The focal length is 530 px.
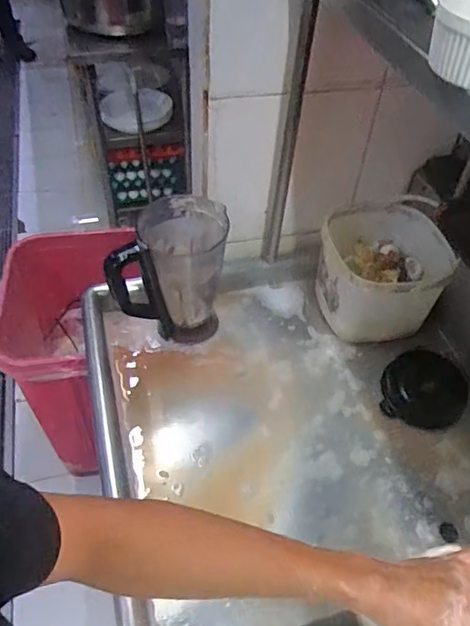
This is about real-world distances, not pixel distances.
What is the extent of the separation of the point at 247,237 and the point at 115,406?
1.363 ft

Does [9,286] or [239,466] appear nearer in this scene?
[239,466]

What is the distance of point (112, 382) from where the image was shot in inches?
37.08

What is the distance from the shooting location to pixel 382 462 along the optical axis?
2.825 feet

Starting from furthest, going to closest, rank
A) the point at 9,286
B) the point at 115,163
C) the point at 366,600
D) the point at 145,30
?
the point at 115,163 → the point at 145,30 → the point at 9,286 → the point at 366,600

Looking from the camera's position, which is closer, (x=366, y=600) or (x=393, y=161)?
(x=366, y=600)

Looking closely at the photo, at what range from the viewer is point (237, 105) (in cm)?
85.9

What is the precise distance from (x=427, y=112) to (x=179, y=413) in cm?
65.8

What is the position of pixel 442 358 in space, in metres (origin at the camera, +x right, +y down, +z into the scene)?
(0.374, 0.082, 0.953)

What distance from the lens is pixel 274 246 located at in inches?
42.37

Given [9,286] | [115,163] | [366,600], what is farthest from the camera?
[115,163]

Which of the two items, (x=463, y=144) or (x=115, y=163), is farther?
(x=115, y=163)

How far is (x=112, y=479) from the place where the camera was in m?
0.868

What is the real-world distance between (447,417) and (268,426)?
12.69 inches

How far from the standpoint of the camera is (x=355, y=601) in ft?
1.404

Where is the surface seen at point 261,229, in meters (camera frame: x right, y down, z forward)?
(0.052, -0.166, 1.054)

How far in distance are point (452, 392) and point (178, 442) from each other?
488mm

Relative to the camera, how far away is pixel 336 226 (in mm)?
1050

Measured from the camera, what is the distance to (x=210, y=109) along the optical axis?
85.7cm

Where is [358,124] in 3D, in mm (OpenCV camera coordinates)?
(212, -322, 907)

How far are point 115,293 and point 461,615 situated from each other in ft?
2.136

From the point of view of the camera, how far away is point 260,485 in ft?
2.771

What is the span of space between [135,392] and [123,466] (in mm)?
127
